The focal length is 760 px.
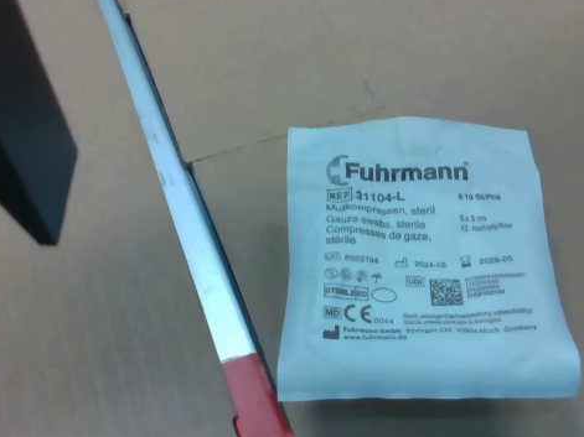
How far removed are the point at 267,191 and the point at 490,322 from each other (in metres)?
0.096

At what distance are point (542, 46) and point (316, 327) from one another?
163 millimetres

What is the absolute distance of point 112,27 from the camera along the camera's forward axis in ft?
1.003

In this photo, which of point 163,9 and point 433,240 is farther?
point 163,9

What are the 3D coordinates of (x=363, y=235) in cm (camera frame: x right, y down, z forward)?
(2.0, 0.5, 20.8)

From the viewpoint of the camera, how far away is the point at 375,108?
27.7cm

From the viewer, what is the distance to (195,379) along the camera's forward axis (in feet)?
0.722

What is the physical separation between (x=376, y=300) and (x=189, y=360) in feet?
0.201

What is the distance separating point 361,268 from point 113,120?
12.2cm

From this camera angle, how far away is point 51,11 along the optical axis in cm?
31.2

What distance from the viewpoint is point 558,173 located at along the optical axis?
258mm

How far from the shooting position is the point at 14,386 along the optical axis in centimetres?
22.1

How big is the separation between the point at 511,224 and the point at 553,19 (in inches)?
5.16

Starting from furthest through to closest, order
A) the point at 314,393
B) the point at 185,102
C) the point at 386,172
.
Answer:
the point at 185,102
the point at 386,172
the point at 314,393

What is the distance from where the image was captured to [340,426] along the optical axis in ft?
0.691

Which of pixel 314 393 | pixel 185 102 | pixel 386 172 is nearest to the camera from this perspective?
pixel 314 393

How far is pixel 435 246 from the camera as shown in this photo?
20.5 centimetres

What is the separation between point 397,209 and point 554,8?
0.143 metres

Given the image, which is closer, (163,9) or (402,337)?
(402,337)

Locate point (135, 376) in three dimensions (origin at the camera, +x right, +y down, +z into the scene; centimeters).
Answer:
(-4.5, 4.6, 22.1)

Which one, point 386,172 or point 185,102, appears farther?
point 185,102

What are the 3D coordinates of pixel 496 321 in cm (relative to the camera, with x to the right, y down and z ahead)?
(5.1, 2.6, 18.9)

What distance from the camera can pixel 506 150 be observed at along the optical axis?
0.719 feet
